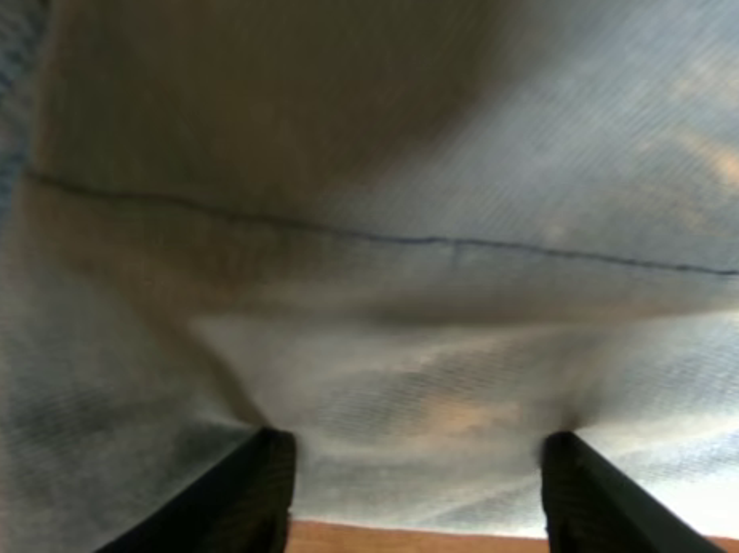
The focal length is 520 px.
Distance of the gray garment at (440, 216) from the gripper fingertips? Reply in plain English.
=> The distance from the fingertips to the gray garment at (440, 216) is 5.1 cm.
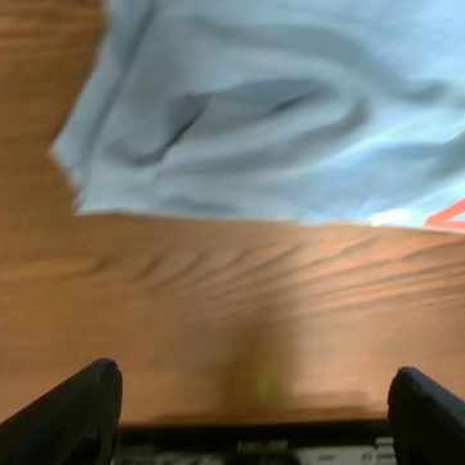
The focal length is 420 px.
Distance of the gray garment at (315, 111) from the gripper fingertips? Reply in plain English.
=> The distance from the fingertips to the gray garment at (315, 111) is 15.1 cm.
